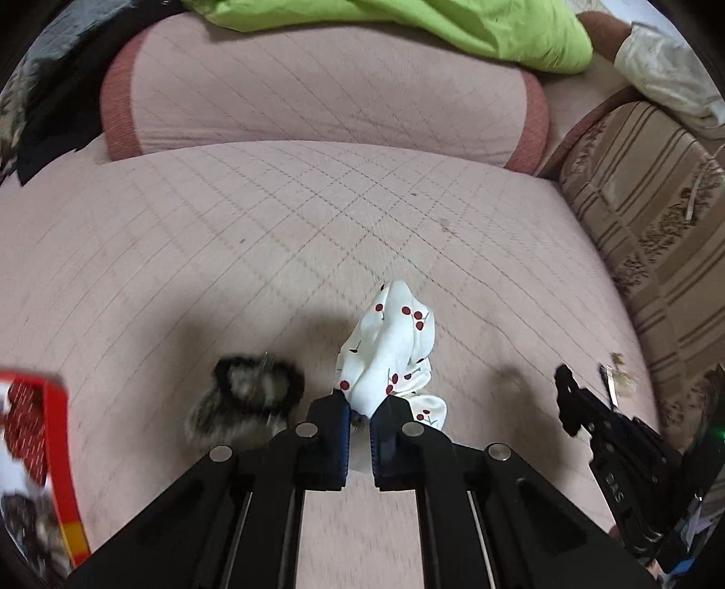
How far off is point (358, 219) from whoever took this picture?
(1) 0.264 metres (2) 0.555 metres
(1)
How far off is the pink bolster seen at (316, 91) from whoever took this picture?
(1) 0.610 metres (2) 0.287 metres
(2)
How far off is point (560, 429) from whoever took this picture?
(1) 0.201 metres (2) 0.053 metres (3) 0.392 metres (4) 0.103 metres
(1)
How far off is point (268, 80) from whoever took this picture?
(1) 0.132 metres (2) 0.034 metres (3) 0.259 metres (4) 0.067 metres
(3)
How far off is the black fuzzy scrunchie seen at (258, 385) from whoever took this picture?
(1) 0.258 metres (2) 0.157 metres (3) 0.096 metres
(2)
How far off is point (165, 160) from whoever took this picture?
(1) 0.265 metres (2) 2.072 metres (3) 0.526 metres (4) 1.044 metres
(1)
